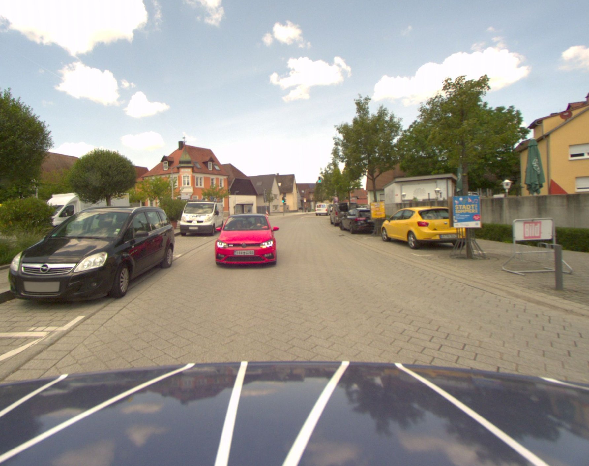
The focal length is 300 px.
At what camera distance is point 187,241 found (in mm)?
14324

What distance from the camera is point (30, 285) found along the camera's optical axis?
12.6ft

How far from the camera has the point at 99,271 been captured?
433cm

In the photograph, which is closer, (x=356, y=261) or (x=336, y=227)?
(x=356, y=261)

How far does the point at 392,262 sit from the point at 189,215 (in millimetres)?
10845

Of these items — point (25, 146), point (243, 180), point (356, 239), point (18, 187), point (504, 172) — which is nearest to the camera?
point (25, 146)

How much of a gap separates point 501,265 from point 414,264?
2.03 metres

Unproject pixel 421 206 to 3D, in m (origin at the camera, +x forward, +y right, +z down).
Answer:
(20.40, 7.65, -1.72)

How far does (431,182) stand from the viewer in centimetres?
2353

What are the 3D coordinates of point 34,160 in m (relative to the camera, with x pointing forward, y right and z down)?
(6.50, -6.61, -1.80)

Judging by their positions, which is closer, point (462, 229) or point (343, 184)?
point (462, 229)

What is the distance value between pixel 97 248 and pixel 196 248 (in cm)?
737

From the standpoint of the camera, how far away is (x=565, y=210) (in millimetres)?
11052

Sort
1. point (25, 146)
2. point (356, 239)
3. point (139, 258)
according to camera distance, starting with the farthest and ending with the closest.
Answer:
point (356, 239) → point (25, 146) → point (139, 258)

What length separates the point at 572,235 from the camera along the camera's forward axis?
33.3 feet

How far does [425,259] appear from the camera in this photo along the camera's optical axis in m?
9.98

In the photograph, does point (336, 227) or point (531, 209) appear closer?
point (531, 209)

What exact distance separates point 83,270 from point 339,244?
11.3 meters

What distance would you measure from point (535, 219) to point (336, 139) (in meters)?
8.70

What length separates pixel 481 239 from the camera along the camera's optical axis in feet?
44.9

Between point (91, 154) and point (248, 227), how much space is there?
8.07 m

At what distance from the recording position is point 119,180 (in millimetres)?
12256

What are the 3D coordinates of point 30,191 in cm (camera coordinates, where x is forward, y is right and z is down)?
(3381, -3468, -532)
